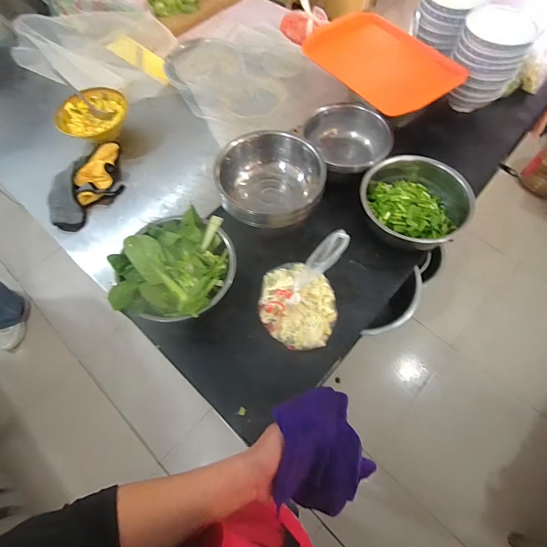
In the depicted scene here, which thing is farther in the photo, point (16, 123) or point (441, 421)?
point (441, 421)

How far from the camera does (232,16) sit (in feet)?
4.135

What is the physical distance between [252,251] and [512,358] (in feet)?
4.005

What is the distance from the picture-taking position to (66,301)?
152.5 centimetres

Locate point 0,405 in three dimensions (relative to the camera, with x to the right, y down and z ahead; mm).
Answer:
(-1101, 532, 1356)

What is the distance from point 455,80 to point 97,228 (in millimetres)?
1008

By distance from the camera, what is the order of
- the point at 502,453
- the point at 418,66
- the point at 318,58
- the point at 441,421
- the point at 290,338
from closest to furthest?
the point at 290,338 → the point at 418,66 → the point at 318,58 → the point at 502,453 → the point at 441,421

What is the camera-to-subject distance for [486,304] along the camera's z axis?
142.2 cm

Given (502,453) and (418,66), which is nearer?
(418,66)

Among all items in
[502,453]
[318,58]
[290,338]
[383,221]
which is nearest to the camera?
[290,338]

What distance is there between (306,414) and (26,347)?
154.4 centimetres

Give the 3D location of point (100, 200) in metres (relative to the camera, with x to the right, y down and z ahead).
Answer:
(-0.468, -0.197, 0.908)

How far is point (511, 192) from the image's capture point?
5.801ft

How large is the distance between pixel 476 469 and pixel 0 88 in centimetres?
222.3

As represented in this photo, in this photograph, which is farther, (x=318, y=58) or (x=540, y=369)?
(x=540, y=369)

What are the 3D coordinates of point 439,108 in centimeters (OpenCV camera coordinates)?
(50.1, -49.9, 101.5)

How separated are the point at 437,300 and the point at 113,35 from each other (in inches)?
64.50

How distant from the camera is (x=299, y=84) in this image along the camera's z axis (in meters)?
1.036

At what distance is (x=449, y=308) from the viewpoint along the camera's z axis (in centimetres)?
148.4

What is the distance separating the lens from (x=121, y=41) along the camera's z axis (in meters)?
1.174

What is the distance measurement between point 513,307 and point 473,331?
0.843ft

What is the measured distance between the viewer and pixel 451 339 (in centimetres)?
145.8

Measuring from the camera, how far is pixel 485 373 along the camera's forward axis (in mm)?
1381
